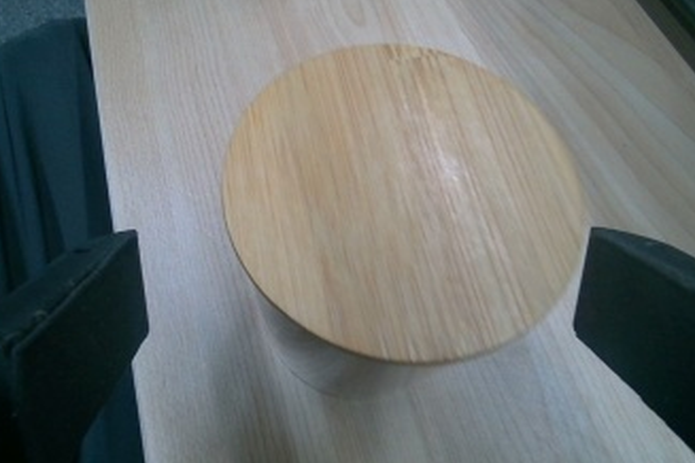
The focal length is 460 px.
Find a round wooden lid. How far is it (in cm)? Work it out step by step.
Position in the image: (402, 202)
Edge pixels: (240, 122), (567, 285)
Span in pixels = √((567 - 240)² + (285 - 122)²) = 365 px
Physical span ≈ 6.6 cm
Distance = focal length × physical span / span in pixels = 460 × 6.6 / 365 = 8.3 cm
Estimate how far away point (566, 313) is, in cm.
16.4
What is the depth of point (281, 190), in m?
0.08
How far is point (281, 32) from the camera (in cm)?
21.9
